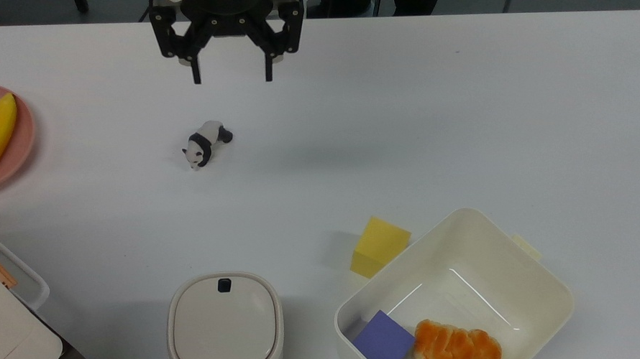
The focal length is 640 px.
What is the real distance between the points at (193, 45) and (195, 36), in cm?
1.0
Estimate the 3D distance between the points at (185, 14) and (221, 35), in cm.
4.2
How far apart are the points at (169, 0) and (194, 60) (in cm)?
6.9
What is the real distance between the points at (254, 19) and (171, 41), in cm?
8.4
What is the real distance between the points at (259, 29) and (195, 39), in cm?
6.3
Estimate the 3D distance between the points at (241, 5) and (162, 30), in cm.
9.3
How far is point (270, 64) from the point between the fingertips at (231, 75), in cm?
4.9
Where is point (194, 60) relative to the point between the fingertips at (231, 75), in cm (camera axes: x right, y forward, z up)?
-3.2, -4.0, 0.3
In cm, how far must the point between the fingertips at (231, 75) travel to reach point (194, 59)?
5.2
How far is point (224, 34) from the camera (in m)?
0.612
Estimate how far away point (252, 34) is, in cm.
60.7
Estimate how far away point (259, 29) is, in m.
0.624
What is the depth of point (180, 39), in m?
0.632
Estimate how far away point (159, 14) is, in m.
0.580
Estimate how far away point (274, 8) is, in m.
0.597
